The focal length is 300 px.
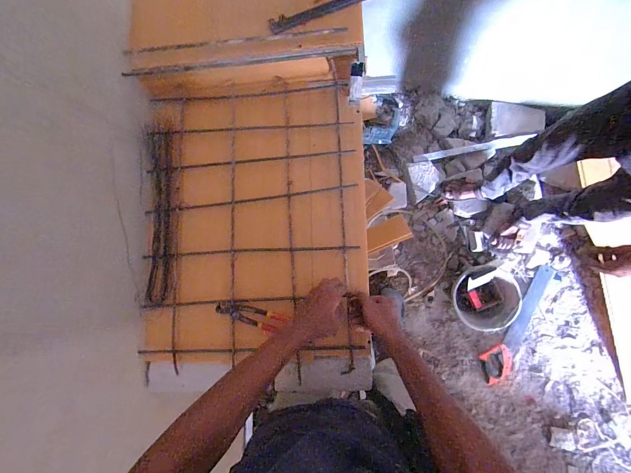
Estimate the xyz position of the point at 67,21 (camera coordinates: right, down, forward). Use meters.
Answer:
(-0.483, -0.419, 0.590)

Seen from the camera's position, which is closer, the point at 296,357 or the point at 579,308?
the point at 296,357

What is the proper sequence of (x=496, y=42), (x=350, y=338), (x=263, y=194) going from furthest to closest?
(x=496, y=42) → (x=263, y=194) → (x=350, y=338)

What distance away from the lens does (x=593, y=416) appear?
1281mm

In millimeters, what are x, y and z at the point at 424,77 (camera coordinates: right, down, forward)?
(541, -792, 1506)

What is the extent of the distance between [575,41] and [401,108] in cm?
67.6

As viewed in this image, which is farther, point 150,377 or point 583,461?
point 583,461

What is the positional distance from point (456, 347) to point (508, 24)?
1378 mm

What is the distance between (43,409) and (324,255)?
0.576 metres

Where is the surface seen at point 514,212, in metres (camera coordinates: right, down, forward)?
(0.849, -0.101, 1.292)

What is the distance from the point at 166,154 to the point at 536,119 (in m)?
1.514

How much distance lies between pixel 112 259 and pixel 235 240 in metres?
0.262

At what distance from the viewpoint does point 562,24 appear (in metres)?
1.134

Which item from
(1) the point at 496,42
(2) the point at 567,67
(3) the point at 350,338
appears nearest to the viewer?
(3) the point at 350,338

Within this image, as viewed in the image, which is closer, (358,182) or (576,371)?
(358,182)

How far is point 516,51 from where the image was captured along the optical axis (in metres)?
1.281

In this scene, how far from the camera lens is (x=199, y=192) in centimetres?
73.4

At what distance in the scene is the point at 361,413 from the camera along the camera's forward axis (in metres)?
0.507

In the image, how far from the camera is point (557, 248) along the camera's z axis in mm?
1374

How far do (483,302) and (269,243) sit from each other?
1013 mm

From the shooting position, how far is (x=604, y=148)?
0.720 metres

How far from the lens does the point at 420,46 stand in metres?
1.437

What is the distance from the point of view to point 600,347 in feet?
4.307
